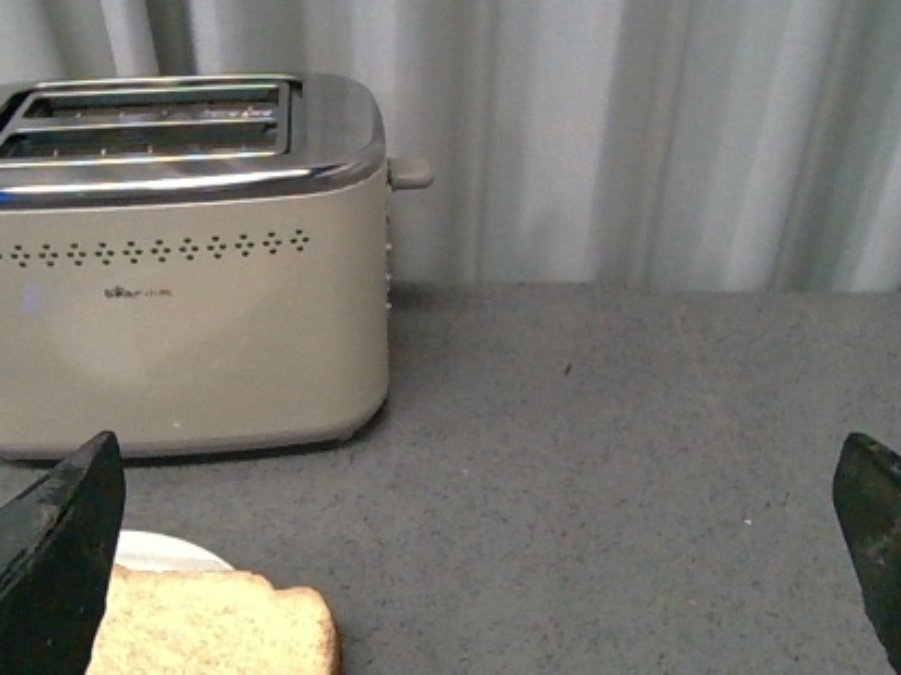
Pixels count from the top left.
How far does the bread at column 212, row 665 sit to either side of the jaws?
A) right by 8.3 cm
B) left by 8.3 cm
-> B
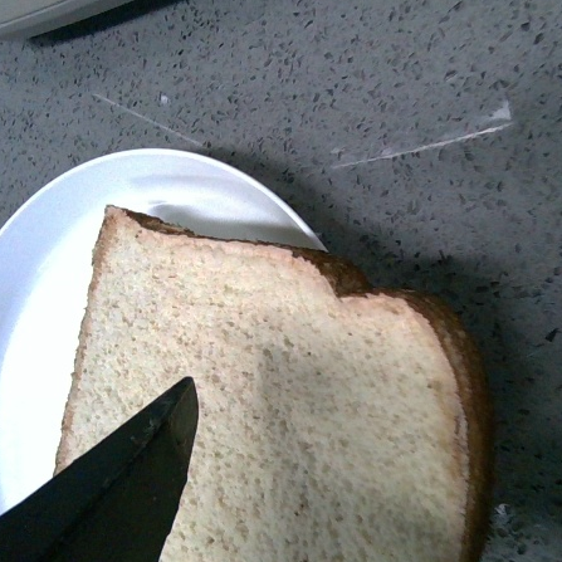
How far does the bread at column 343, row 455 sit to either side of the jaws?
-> left by 1.0 cm
